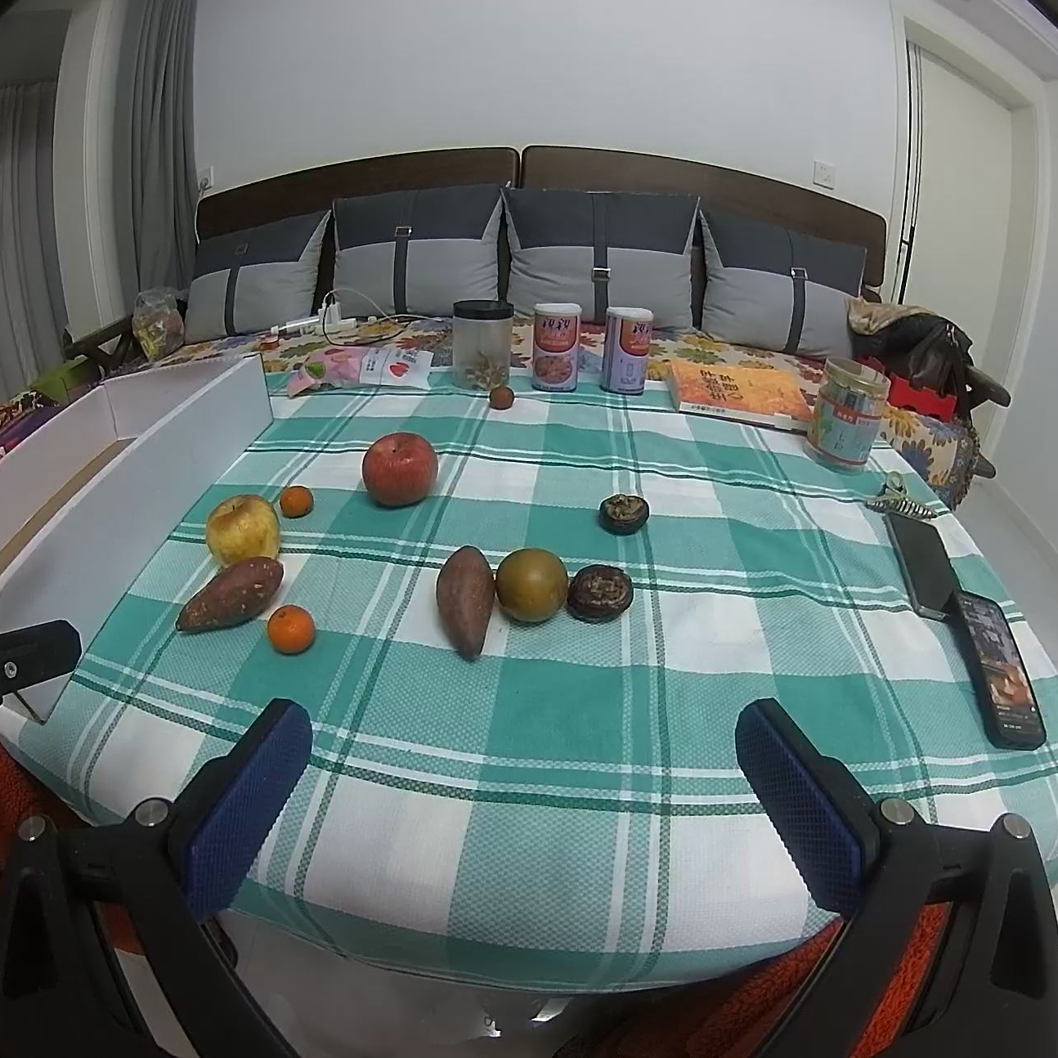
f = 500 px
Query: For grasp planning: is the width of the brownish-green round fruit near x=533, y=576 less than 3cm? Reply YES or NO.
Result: NO
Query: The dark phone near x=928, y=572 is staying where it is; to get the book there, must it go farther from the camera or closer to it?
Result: closer
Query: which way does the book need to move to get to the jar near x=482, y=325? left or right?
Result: left
